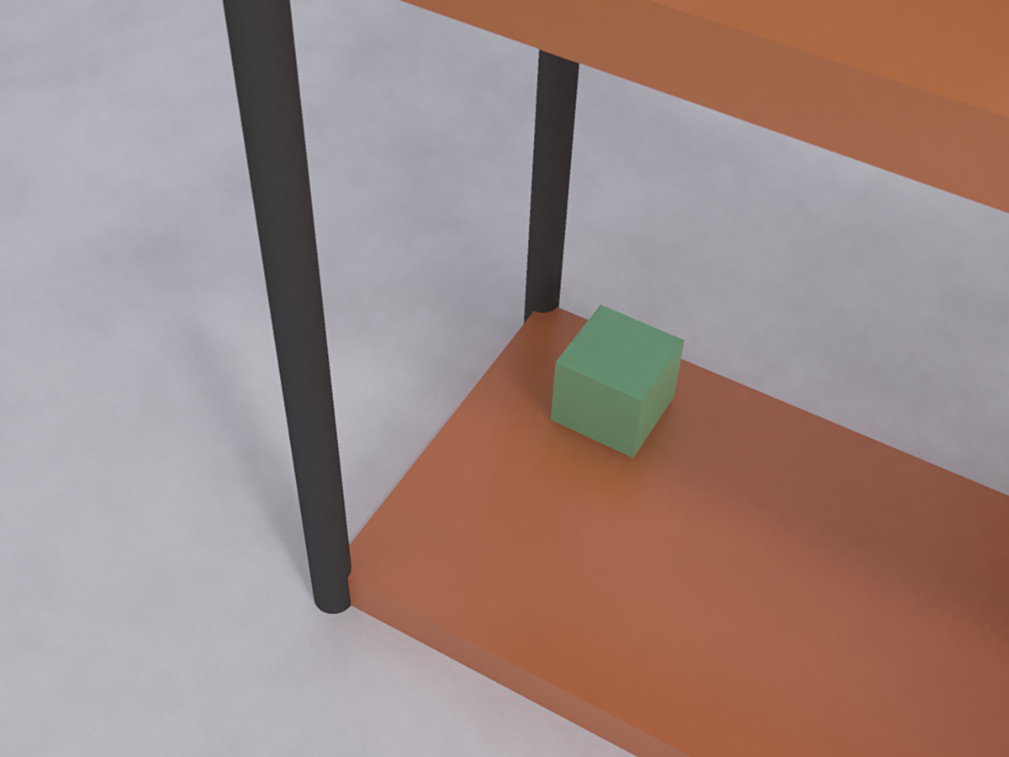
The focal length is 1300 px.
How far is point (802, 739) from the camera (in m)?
0.411
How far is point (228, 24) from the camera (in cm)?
28.2
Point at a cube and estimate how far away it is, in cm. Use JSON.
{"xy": [615, 379], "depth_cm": 46.4}
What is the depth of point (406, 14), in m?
0.709
